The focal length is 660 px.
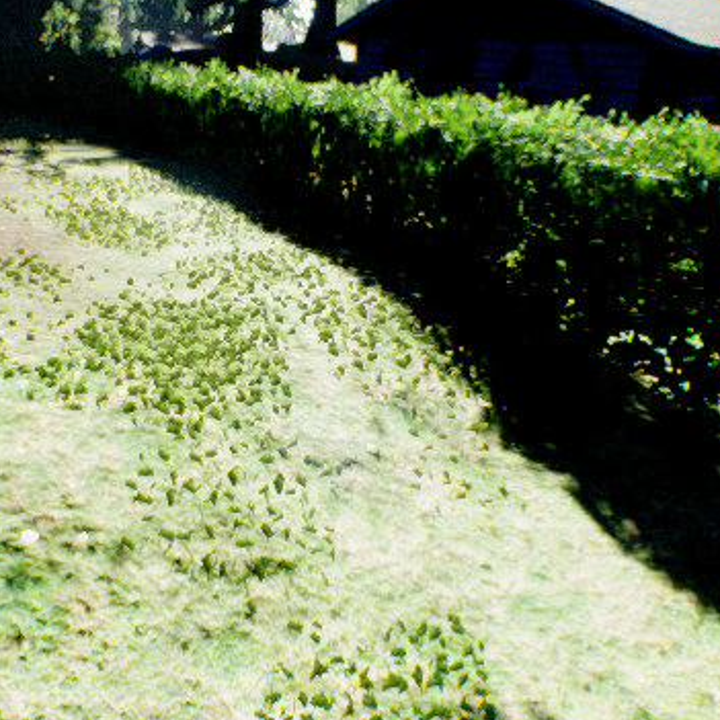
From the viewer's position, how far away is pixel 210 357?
6.07 m

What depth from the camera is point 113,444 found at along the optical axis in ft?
15.5

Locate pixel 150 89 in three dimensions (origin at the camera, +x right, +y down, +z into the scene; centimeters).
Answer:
(-590, -765, 1732)

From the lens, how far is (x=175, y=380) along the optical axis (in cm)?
558

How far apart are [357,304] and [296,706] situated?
16.4 ft

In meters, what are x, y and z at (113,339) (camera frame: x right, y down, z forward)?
(-2.40, -0.20, 6.09)

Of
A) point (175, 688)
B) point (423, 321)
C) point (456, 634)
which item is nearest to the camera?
point (175, 688)

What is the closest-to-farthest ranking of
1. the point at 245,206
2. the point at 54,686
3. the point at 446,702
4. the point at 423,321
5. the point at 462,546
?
the point at 54,686 < the point at 446,702 < the point at 462,546 < the point at 423,321 < the point at 245,206

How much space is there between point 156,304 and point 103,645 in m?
4.07

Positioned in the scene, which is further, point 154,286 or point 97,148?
point 97,148

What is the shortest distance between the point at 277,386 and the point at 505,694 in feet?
9.80

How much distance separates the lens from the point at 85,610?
12.7ft

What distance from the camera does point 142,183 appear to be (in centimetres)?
1335

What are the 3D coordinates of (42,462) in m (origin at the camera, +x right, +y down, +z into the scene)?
(-2.27, 0.73, 4.45)

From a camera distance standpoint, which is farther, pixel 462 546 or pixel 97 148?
pixel 97 148

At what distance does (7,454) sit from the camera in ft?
14.5

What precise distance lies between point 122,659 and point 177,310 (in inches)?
158

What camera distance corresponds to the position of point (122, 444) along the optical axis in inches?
191

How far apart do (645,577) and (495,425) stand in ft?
6.50

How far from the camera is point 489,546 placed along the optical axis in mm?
5534

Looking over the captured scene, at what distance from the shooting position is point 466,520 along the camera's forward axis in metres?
5.69

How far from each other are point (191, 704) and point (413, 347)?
471 centimetres

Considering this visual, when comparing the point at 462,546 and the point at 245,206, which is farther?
the point at 245,206
